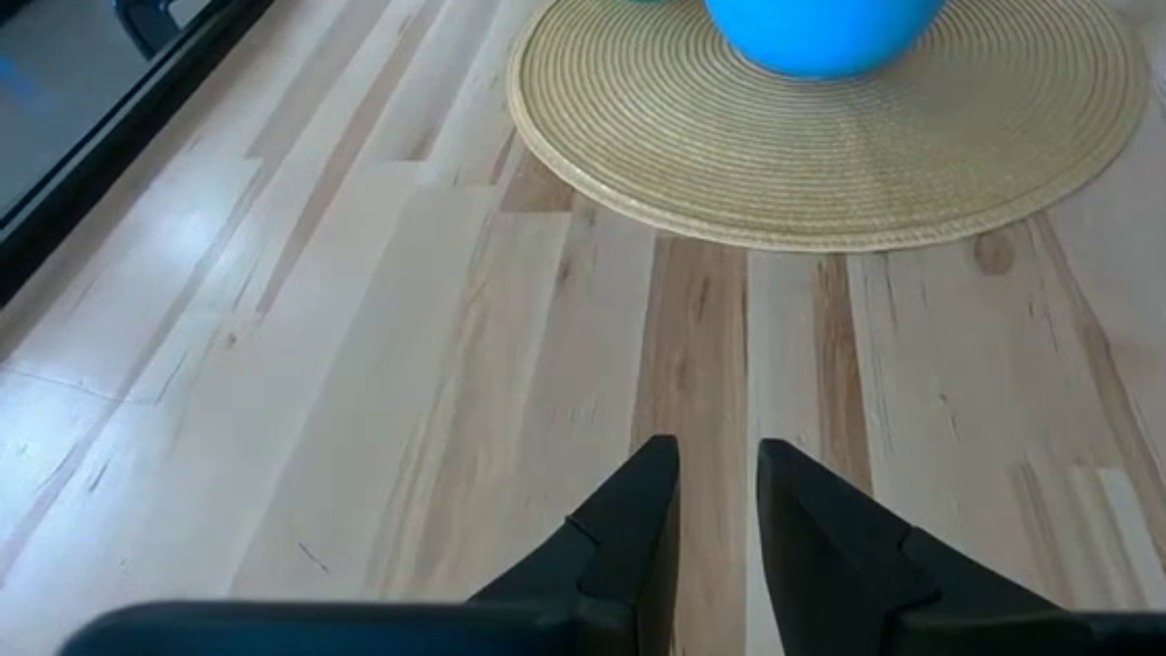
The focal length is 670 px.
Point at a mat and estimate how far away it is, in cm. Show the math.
Location: (833, 131)
Edges: (513, 115), (1142, 115)
Size in the image = 1142 - 513 = 629 px
Physical size ~ 34.3 cm
Distance = focal length * physical size / size in the image = 670 * 34.3 / 629 = 36.5 cm
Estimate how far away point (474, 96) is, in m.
0.414
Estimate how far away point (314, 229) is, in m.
0.348
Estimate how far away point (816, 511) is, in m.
0.079
